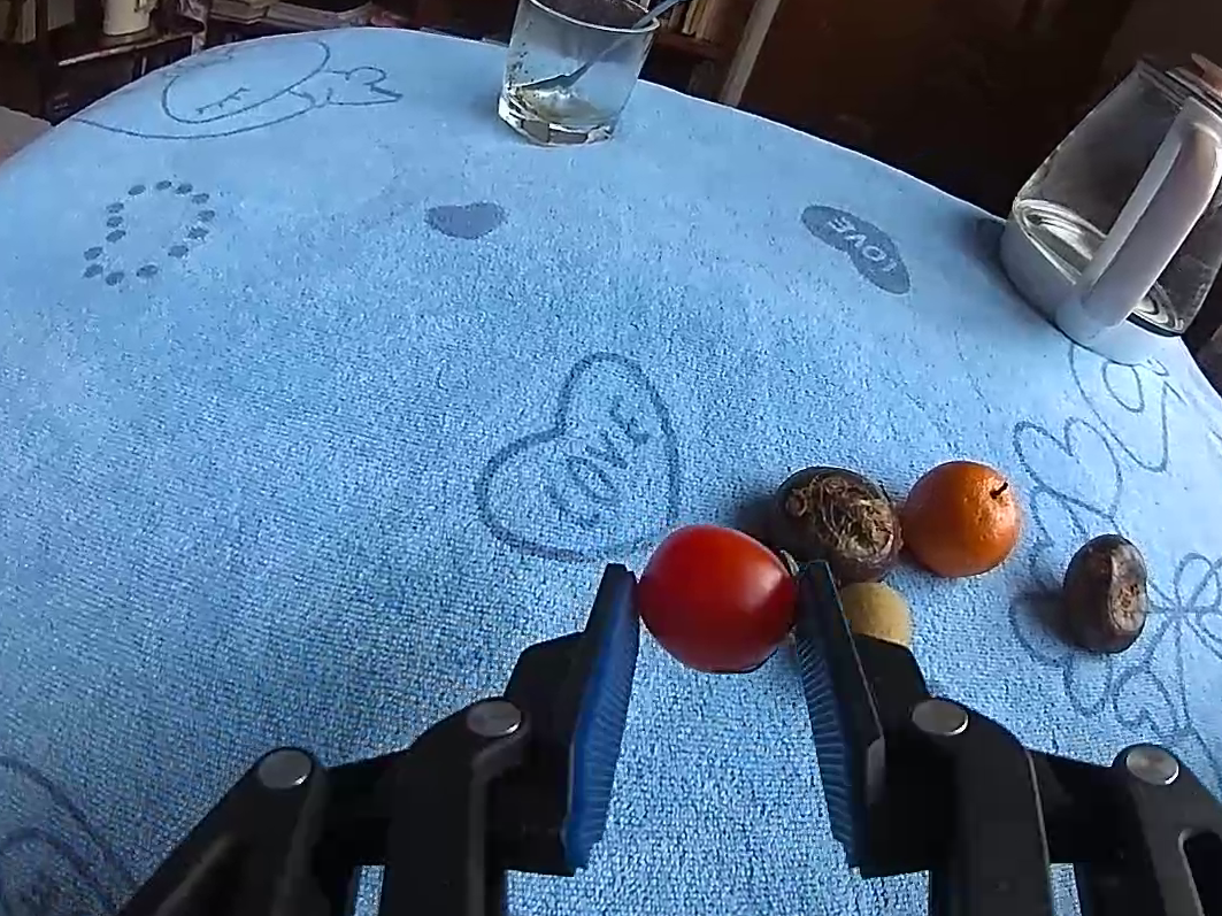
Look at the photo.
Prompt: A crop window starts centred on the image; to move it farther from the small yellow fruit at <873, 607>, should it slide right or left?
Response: left

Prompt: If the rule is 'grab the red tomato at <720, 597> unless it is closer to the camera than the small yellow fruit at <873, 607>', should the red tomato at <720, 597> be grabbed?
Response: no

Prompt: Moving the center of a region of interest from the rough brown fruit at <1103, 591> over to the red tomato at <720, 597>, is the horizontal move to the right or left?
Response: left

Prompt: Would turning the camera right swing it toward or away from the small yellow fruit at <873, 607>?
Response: toward

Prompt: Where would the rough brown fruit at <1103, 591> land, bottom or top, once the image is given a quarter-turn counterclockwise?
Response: top

